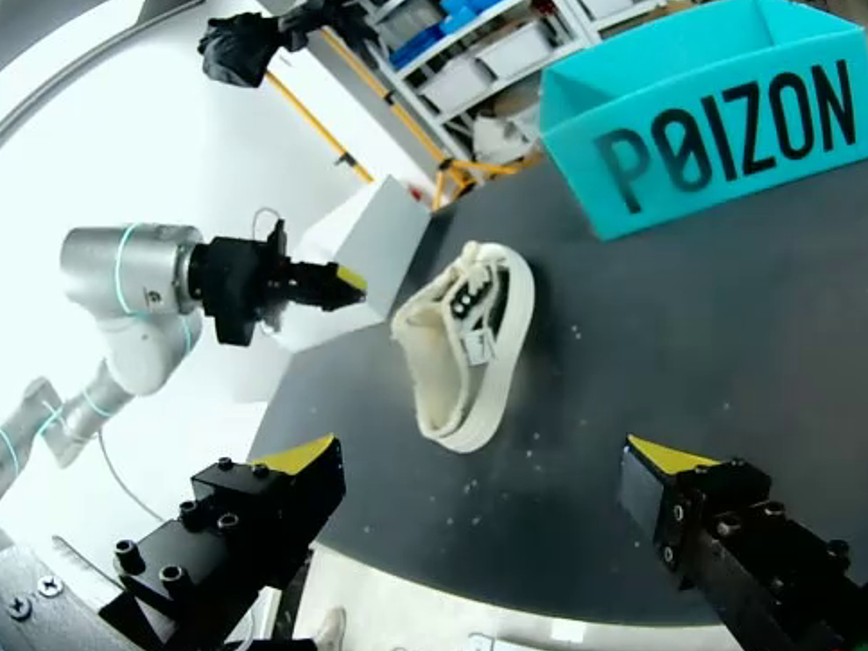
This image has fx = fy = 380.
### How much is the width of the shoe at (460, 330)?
~14.0 cm.

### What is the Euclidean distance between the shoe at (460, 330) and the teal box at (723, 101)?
~34.6 cm.

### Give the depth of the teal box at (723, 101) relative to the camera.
~26.3 cm.

